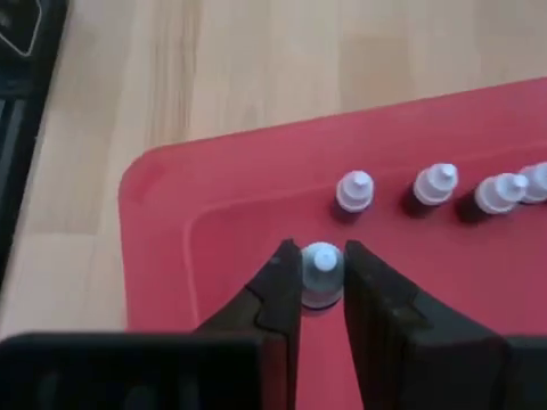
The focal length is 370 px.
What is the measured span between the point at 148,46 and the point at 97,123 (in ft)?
0.21

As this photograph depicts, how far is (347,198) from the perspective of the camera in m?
0.17

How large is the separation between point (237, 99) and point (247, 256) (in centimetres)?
10.0

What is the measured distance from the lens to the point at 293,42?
245 mm

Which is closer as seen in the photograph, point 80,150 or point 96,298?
point 96,298

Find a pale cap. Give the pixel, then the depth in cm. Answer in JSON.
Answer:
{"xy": [320, 273], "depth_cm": 9.7}

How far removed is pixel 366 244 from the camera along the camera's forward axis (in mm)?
203

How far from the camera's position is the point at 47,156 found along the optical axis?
22.9 cm

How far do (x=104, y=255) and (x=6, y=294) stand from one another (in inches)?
2.19

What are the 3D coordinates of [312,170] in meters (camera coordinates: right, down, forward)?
(0.022, -0.020, 0.208)

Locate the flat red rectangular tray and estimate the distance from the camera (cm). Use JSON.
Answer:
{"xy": [209, 228], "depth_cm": 21.0}

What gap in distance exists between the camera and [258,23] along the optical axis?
9.87 inches

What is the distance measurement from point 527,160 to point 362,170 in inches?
3.88

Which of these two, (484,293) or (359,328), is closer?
(359,328)

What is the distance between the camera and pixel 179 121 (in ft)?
0.76

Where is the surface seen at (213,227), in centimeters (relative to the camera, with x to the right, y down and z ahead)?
(-3.3, 1.2, 21.0)

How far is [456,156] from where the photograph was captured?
8.42 inches

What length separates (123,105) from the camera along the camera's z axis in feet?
0.78

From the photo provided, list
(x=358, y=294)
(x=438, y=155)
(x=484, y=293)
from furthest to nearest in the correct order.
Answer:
(x=438, y=155) → (x=484, y=293) → (x=358, y=294)
